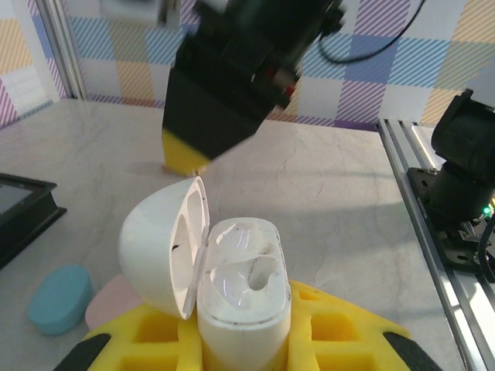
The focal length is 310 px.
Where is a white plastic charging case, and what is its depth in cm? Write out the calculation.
Position in the image: (229, 270)
Endpoints: (143, 201), (286, 336)
Apparent size = sqrt((286 - 143)**2 + (336 - 201)**2) = 197 px
Physical size ~ 4.3 cm
Distance = focal length * physical size / apparent size = 310 * 4.3 / 197 = 6.8 cm
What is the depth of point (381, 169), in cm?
48.8
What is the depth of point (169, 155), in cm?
19.7
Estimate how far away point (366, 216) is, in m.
0.393
